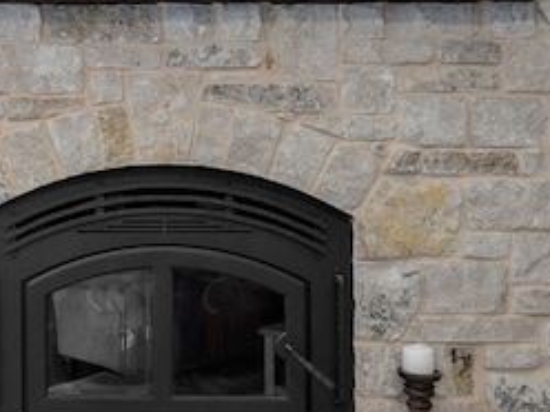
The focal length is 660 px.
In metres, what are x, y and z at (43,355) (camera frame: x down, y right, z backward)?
(0.41, -0.63, -1.70)

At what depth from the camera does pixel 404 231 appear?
186 cm

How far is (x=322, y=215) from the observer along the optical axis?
1853 millimetres

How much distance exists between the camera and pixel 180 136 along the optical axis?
1.74 m

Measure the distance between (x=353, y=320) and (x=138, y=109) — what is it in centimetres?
80

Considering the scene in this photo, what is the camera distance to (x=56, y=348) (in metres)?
1.73

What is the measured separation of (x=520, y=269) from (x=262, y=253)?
0.66 m

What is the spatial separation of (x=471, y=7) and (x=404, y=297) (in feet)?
2.57

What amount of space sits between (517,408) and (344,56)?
1028mm

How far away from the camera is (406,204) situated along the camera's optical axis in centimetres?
186

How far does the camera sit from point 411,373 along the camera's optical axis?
67.7 inches

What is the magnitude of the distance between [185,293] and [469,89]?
3.02 feet

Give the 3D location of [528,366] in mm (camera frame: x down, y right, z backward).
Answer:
(422, 634, -1914)

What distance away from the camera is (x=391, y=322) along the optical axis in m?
1.85

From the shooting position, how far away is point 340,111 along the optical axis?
183cm

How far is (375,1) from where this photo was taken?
1846 mm

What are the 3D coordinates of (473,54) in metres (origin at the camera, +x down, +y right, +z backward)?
(-0.40, 0.49, -1.91)

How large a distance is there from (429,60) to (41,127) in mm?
1039
